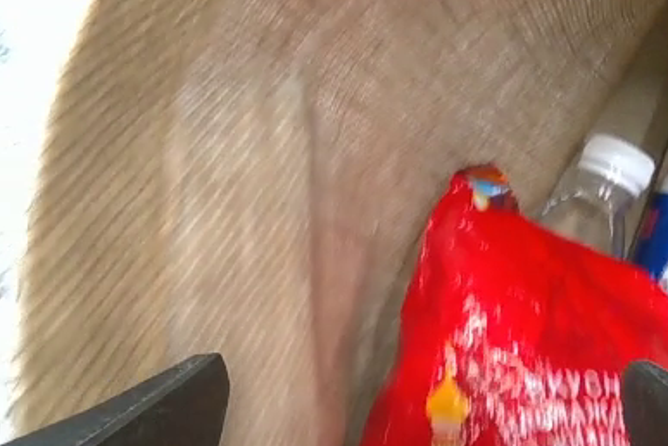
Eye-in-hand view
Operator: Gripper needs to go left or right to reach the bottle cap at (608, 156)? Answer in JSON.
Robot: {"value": "right"}
